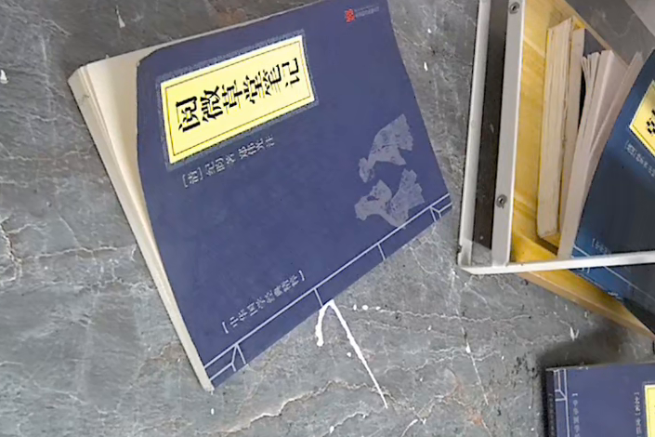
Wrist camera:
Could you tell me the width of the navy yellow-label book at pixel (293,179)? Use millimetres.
126 mm.

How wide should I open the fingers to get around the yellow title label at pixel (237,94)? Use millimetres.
30 mm.

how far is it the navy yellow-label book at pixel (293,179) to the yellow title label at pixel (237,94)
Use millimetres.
48 mm.

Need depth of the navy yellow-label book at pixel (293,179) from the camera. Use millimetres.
297 mm.

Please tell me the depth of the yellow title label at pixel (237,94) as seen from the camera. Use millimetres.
271 mm.

